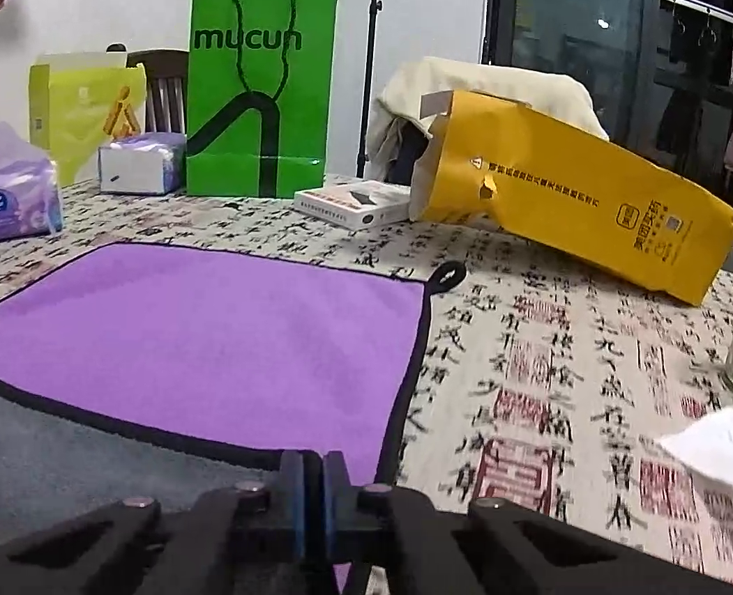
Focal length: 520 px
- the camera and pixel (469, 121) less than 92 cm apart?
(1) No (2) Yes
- 2
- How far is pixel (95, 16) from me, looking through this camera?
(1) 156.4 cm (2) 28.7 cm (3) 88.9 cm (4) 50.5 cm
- 3
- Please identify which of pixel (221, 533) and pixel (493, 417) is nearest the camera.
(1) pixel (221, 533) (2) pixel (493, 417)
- 1
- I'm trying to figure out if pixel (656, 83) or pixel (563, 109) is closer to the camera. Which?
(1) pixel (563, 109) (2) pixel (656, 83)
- 1
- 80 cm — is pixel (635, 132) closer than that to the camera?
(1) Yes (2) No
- 2
